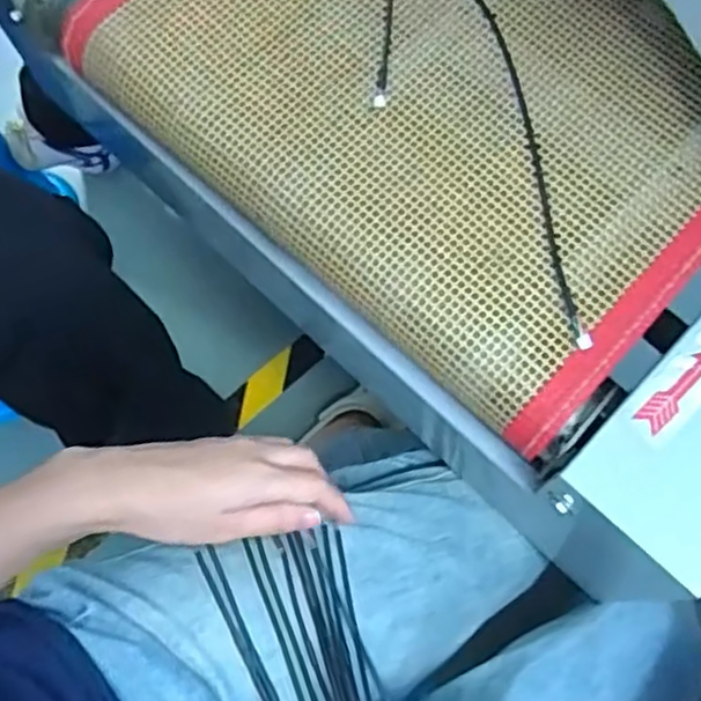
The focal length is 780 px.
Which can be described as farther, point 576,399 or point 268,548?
point 268,548

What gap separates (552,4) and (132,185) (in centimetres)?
76.1

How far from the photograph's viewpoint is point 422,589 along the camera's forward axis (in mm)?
504

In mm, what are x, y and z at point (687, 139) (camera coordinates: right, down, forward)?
(199, -125, 457)

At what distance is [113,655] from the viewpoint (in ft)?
1.393

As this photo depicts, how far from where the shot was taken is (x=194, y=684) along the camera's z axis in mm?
427

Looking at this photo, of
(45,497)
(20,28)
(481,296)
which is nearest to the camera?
(45,497)

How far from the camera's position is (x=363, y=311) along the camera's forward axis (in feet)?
1.500

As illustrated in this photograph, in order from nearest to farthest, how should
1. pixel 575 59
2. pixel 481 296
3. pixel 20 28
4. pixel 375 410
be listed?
1. pixel 481 296
2. pixel 575 59
3. pixel 20 28
4. pixel 375 410

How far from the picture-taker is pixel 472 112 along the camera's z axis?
1.530 ft

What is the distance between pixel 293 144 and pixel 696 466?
289 millimetres

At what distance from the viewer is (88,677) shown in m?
0.409

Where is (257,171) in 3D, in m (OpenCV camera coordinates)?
(-0.056, -0.107, 0.471)

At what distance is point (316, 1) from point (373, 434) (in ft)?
1.383

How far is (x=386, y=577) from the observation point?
0.497 metres

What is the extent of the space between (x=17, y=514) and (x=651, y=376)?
32.1 centimetres

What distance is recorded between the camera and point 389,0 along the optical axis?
0.497 metres

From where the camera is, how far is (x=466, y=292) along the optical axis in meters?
0.435

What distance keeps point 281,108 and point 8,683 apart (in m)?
0.348

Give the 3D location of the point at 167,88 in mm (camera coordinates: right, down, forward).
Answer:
(-113, -161, 486)

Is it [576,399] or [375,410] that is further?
[375,410]

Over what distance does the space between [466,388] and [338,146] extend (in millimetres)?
164
